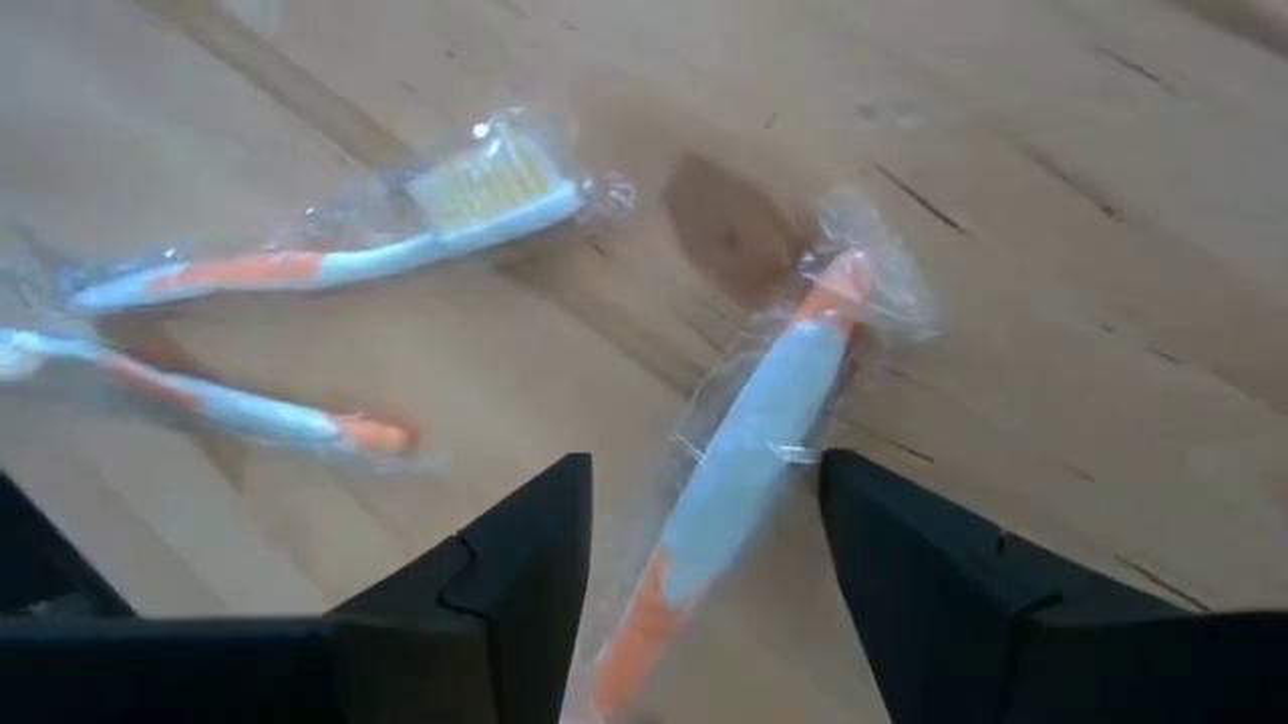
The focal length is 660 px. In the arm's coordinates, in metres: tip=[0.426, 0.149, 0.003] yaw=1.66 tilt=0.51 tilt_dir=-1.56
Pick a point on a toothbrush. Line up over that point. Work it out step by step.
Toothbrush: pixel (739, 473)
Spot straight below the gripper: (730, 463)
Error right in the picture ~ 0.002 m
Error up in the picture ~ -0.001 m
Picture right, in the arm's axes = (cos(yaw), sin(yaw)) = (cos(1.66), sin(1.66)) = (-0.089, 0.996)
Picture up, in the arm's axes = (-sin(yaw), cos(yaw)) = (-0.996, -0.089)
Move = error right * picture right + error up * picture up = 0.002 * (-0.089, 0.996) + (-0.001) * (-0.996, -0.089) = (0.001, 0.002) m
Target = tip + move = (0.426, 0.149) + (0.001, 0.002) = (0.427, 0.151) m
Length of the move = sqrt(0.001**2 + 0.002**2) = 0.002 m
Lined up already (within 0.02 m)? 0.002 < 0.02, so yes
